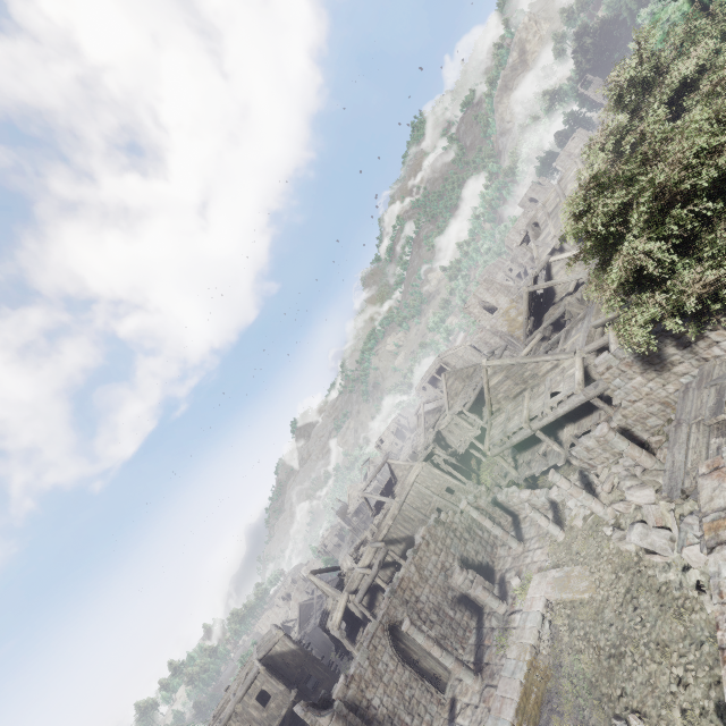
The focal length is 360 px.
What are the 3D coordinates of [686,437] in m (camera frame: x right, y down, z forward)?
(8.21, 1.88, 9.20)

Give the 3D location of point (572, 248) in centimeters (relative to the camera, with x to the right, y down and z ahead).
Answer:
(1863, -1015, 3231)

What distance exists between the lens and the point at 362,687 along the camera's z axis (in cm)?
1719

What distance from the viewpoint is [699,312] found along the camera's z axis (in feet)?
36.7

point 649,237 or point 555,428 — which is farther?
point 555,428

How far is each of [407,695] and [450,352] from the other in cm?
5411

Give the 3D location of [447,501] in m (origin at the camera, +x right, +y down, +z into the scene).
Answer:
(8.26, 13.59, 35.50)

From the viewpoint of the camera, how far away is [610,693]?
11094 mm

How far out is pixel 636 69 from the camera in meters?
16.8

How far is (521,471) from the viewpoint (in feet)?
80.2

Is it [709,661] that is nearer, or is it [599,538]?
[709,661]

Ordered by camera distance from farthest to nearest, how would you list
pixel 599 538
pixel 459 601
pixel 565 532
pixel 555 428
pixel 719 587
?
pixel 555 428, pixel 459 601, pixel 565 532, pixel 599 538, pixel 719 587

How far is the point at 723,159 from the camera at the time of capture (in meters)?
9.04

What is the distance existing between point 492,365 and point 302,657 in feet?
86.7

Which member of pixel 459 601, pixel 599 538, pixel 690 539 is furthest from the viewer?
pixel 459 601

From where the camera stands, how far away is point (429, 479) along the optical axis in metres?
36.7

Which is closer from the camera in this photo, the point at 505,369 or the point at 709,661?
the point at 709,661

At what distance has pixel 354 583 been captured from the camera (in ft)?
100

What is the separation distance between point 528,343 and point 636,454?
19717 mm

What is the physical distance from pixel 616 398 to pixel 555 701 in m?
11.3

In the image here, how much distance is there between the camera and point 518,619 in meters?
16.9

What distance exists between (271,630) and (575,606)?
2993 centimetres

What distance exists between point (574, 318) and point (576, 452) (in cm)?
1013
